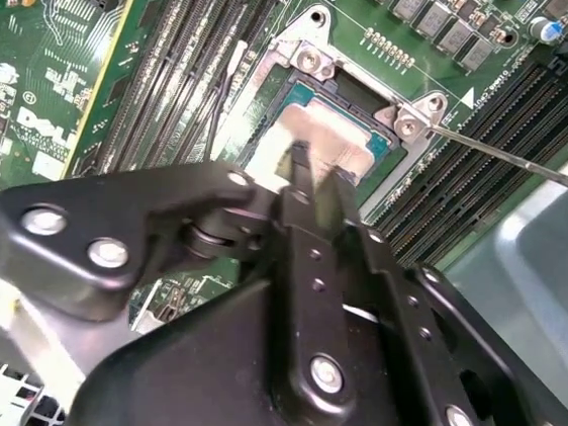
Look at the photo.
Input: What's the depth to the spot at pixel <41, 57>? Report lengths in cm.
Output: 15.2
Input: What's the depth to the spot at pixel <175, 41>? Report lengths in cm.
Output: 14.5
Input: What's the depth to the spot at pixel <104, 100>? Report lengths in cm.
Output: 13.6
